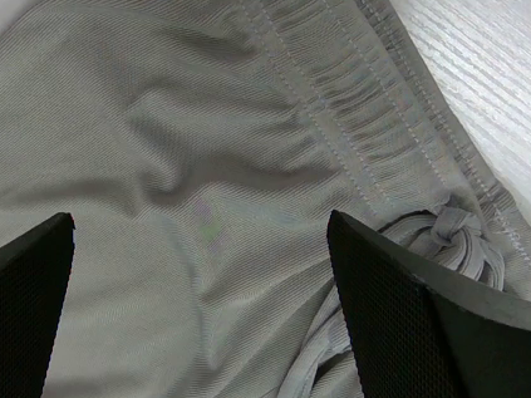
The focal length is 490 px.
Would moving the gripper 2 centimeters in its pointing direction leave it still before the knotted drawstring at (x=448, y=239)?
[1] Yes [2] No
2
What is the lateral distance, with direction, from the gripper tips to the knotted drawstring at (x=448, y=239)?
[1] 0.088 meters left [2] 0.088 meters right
2
